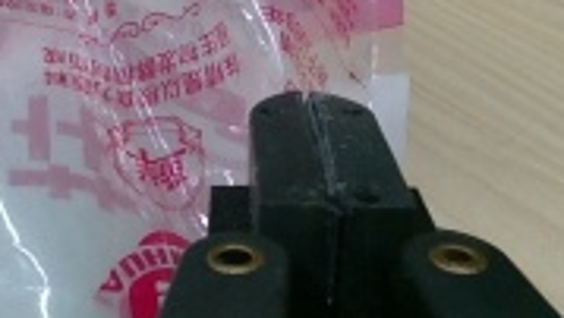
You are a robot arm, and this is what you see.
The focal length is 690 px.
How far does the point at (546, 193) lie from the point of view of this shot? [inches]
Answer: Approx. 10.1 inches
Distance of the point at (360, 130) from the lens? [inches]
Answer: Approx. 4.1 inches
distance camera the point at (357, 136)
[inches]
Answer: Approx. 4.0 inches
What is the distance between the camera and the point at (263, 291)? [inches]
Answer: Approx. 2.7 inches
How far from the camera would you say the point at (269, 127) is? [inches]
Answer: Approx. 4.1 inches
Measure the straight-line distance from the point at (417, 256) to the point at (263, 291). [inches]
Answer: Approx. 0.7 inches
The point at (417, 256) is how far from the camera? [inches]
Answer: Approx. 3.0 inches
What's the depth of the point at (508, 275) in this frame? [inches]
Answer: Approx. 2.8 inches
